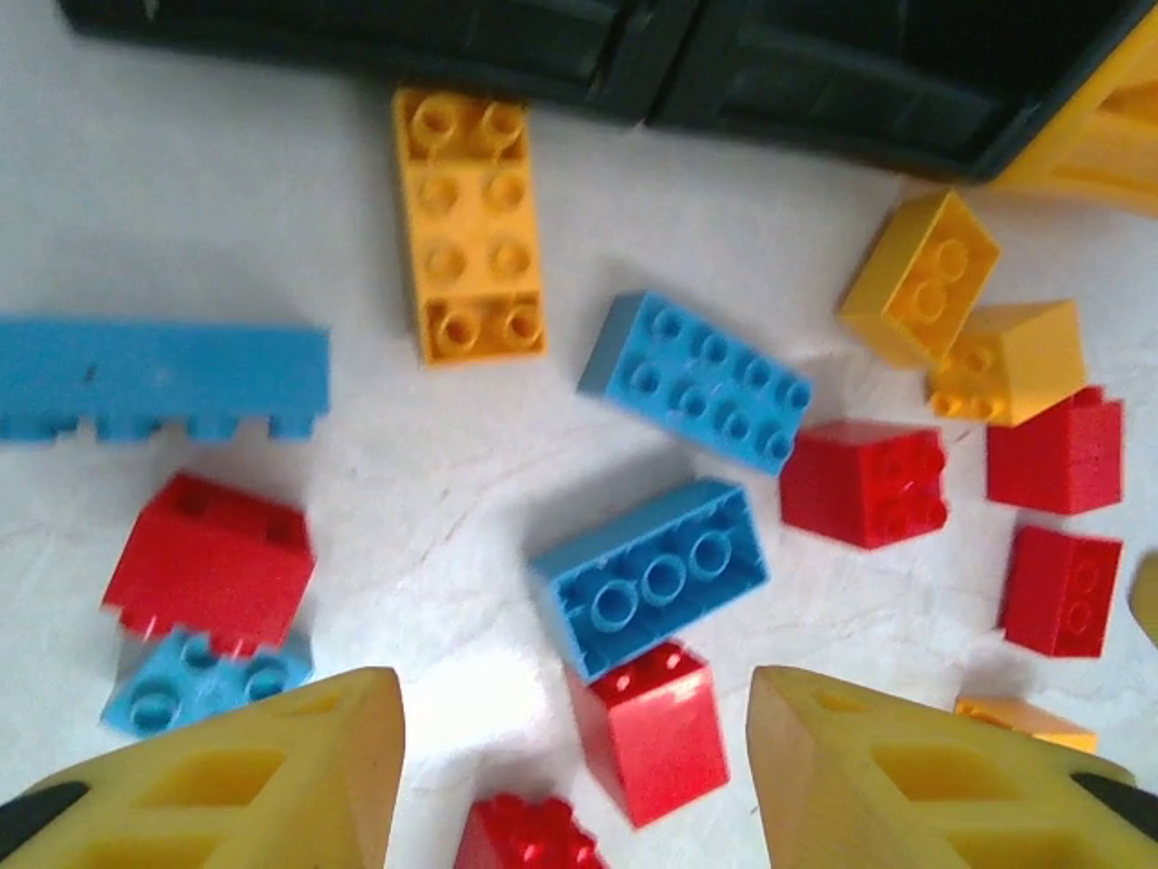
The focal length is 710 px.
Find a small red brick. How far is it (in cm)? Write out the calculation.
Position in the image: (648, 725)
Edge pixels: (633, 661), (675, 810)
Span in the image = sqrt((675 - 633)^2 + (810 - 661)^2) = 155 px
True span: about 4.3 cm
Distance from the camera = focal length * true span / span in the image = 710 * 4.3 / 155 = 19.7 cm
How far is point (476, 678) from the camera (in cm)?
20.3
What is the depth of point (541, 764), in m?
0.21
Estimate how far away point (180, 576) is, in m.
0.13
